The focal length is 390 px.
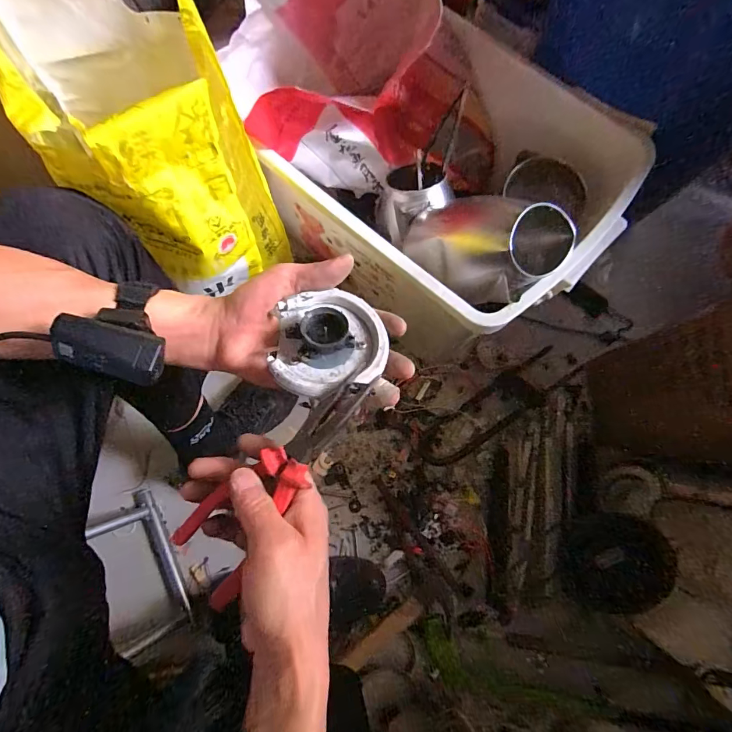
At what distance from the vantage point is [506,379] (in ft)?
2.526

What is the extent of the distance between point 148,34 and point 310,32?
0.701 ft

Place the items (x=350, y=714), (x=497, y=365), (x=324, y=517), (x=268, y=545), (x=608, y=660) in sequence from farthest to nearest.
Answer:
(x=497, y=365) > (x=608, y=660) > (x=350, y=714) > (x=324, y=517) > (x=268, y=545)

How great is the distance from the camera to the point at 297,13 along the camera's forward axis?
486 millimetres

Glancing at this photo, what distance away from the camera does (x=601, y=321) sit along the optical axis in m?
0.839

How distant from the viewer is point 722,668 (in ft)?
1.744

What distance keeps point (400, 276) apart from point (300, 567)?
0.421 metres

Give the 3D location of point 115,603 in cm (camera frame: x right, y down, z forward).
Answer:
(-46.5, 44.0, 69.6)

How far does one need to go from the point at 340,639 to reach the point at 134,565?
427mm

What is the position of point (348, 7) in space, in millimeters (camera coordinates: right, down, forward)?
(-24, -456, 508)

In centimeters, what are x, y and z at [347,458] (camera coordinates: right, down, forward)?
(-3.5, 17.1, 71.9)

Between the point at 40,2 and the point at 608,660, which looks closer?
the point at 40,2

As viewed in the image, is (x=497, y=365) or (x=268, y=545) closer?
(x=268, y=545)

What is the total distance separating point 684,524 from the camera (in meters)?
0.617

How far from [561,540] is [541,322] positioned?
41.6 cm

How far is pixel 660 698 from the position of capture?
55.2 centimetres

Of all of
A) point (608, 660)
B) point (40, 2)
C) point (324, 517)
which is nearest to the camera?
point (324, 517)

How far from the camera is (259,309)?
30.6 centimetres

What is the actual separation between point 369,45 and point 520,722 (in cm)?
101.9

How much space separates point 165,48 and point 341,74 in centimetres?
28.5

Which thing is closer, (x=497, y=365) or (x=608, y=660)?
(x=608, y=660)

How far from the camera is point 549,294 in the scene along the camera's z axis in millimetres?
511

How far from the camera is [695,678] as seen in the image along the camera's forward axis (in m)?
0.534
